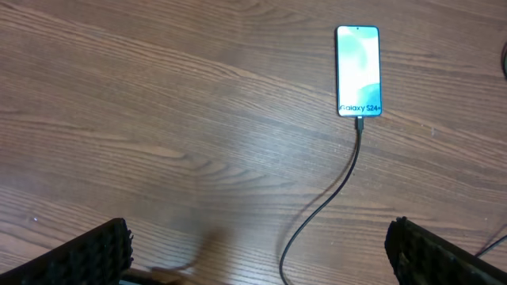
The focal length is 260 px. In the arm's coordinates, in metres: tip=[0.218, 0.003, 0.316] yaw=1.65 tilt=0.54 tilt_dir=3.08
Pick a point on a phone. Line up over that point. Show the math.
Phone: at (358, 50)
Where the gripper would land: (236, 179)
Error right in the picture ~ 0.203 m
Error up in the picture ~ 0.220 m
Picture right, in the arm's axes = (cos(yaw), sin(yaw)) = (cos(1.65), sin(1.65)) = (-0.079, 0.997)
Picture up, in the arm's axes = (-sin(yaw), cos(yaw)) = (-0.997, -0.079)
Move = error right * picture right + error up * picture up = 0.203 * (-0.079, 0.997) + 0.220 * (-0.997, -0.079) = (-0.235, 0.185) m
Target = tip + move = (0.218, 0.003) + (-0.235, 0.185) = (-0.017, 0.188) m
Length of the move = sqrt((-0.235)**2 + 0.185**2) = 0.299 m
Lined up before the move (within 0.02 m)? 0.299 >= 0.02, so no
